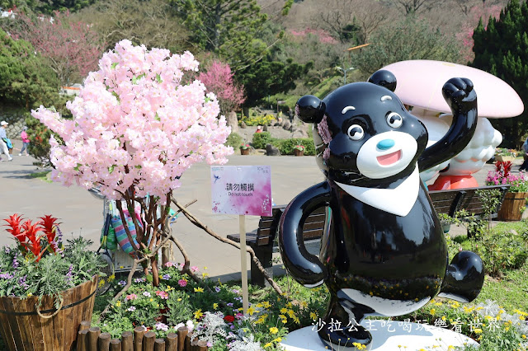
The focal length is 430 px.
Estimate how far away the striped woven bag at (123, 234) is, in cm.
381.8
